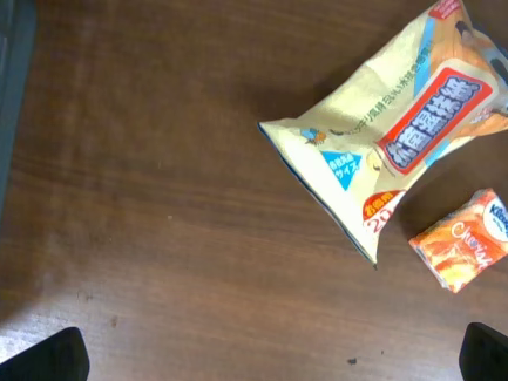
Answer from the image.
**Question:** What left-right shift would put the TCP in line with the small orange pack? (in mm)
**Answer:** right 158 millimetres

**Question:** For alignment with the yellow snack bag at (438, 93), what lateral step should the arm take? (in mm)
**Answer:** right 120 millimetres

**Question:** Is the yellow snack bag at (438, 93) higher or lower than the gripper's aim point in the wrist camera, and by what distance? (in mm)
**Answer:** up 28 millimetres

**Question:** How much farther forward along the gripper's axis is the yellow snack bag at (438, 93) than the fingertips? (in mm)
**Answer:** 221 millimetres

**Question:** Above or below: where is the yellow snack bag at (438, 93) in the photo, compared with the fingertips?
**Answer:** above

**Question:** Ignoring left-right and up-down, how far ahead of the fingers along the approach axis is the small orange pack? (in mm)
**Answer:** 189 millimetres

